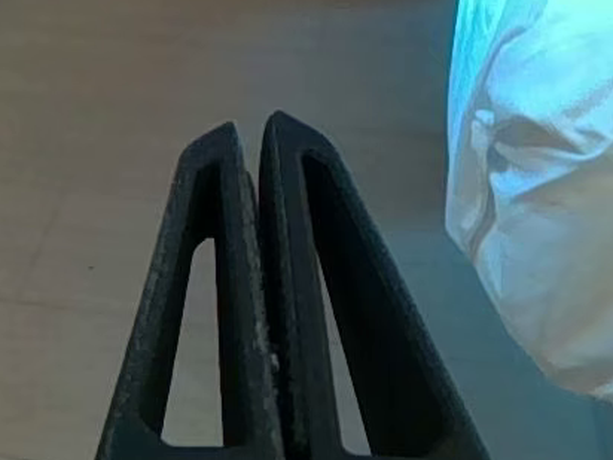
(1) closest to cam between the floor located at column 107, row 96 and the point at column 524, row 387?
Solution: the point at column 524, row 387
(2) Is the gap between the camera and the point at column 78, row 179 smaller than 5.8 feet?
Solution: yep
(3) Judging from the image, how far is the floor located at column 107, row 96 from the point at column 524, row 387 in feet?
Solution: 2.3 feet
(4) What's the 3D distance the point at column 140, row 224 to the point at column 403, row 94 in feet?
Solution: 1.6 feet
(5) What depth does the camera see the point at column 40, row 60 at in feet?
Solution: 4.7 feet
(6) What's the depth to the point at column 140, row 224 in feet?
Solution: 3.9 feet
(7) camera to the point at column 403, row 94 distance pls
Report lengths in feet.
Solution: 4.9 feet
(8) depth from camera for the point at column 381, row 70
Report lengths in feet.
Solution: 5.0 feet
